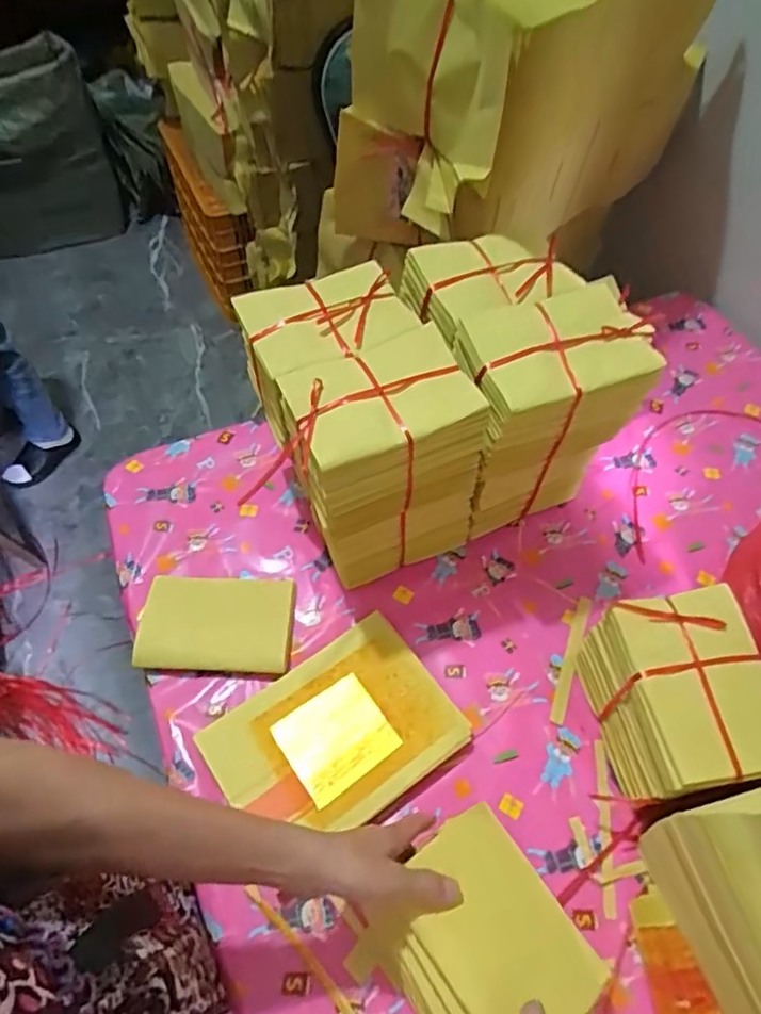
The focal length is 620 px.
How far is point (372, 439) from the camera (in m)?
0.607
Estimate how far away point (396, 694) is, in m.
0.613
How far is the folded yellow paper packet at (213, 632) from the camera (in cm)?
70.1
